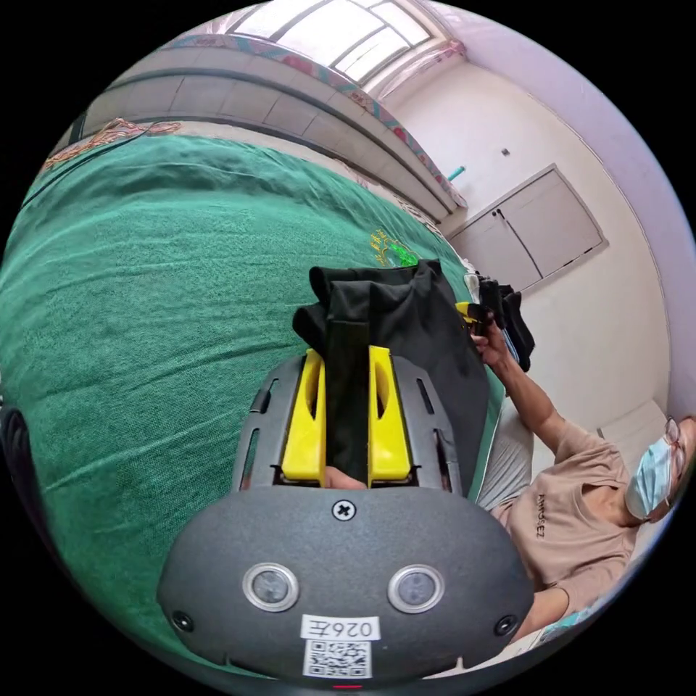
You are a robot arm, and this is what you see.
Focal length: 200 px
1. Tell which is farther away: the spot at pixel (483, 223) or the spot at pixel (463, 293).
spot at pixel (483, 223)
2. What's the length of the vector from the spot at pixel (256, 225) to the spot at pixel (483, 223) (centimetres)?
326.6
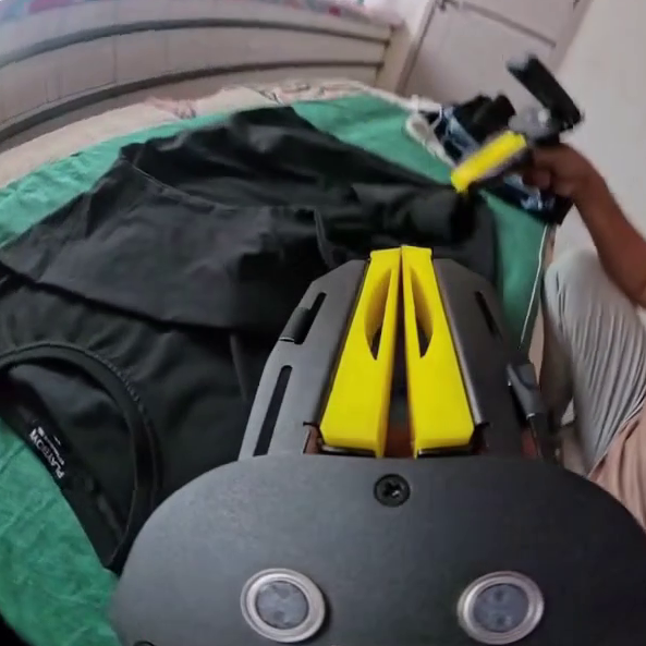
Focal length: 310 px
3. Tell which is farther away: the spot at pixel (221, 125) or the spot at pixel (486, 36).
spot at pixel (486, 36)
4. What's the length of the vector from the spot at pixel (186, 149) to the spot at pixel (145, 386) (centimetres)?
45.2
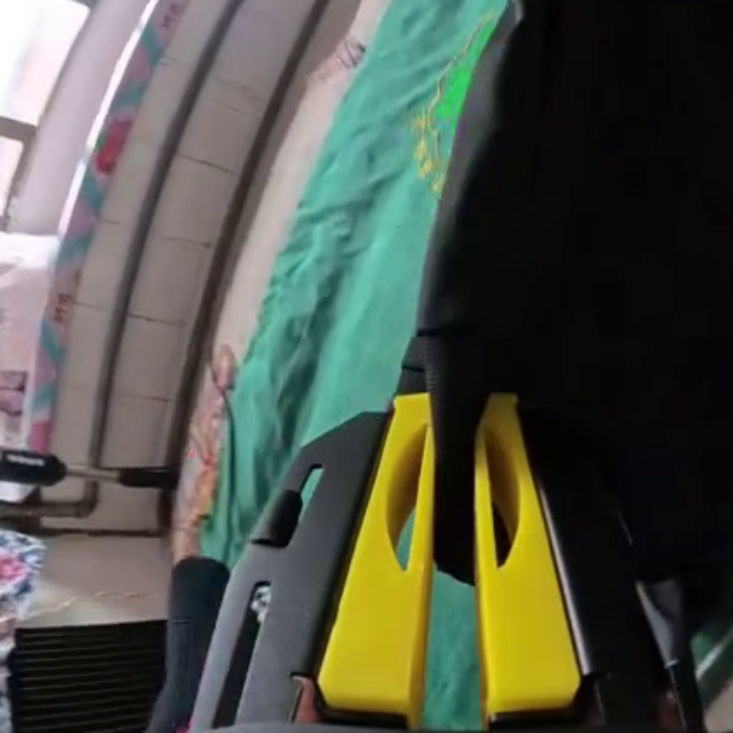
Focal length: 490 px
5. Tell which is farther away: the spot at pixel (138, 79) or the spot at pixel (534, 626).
spot at pixel (138, 79)
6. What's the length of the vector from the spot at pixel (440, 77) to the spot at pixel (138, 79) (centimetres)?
112.5
